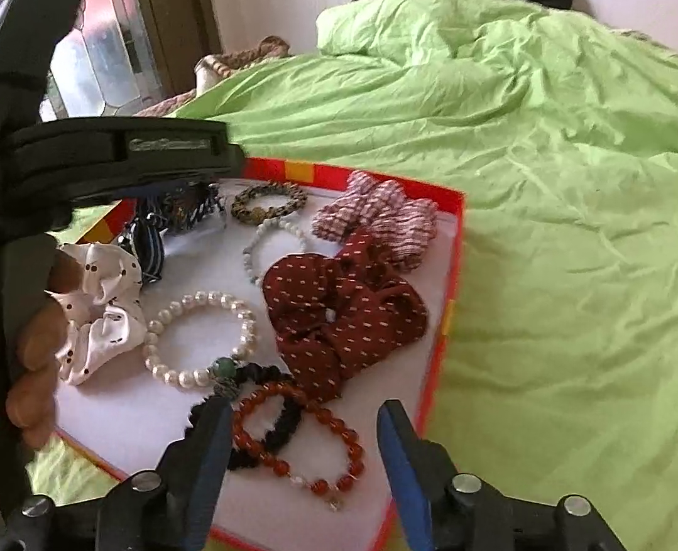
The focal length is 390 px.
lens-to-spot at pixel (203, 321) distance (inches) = 8.6
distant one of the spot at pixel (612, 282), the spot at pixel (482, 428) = spot at pixel (612, 282)
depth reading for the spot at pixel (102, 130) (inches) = 3.4
